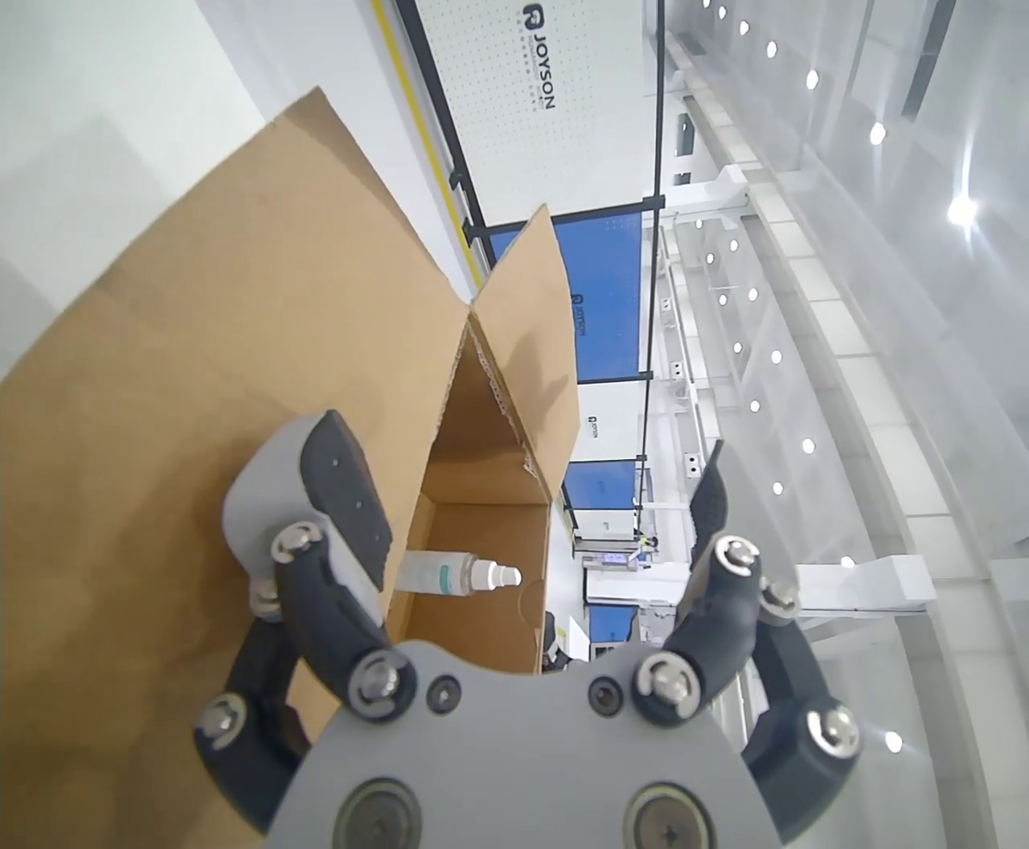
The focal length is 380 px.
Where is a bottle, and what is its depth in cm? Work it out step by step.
Pixel: (448, 571)
Edge pixels: (457, 596), (460, 552)
Apparent size = √((460 - 457)² + (596 - 552)²) = 44 px
Actual size ≈ 4.0 cm
Distance = focal length × actual size / apparent size = 380 × 4.0 / 44 = 34.5 cm
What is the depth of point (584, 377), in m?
3.279
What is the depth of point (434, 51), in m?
1.687
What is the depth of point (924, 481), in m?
3.833
